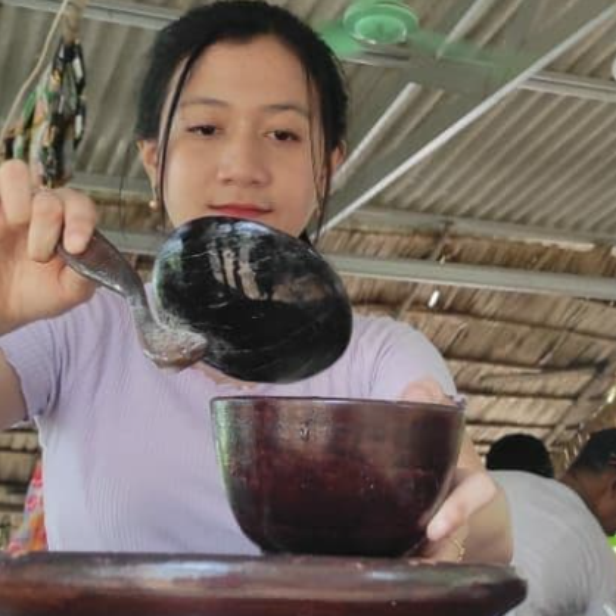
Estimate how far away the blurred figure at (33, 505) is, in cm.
185.7
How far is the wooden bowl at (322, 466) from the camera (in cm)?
58.3
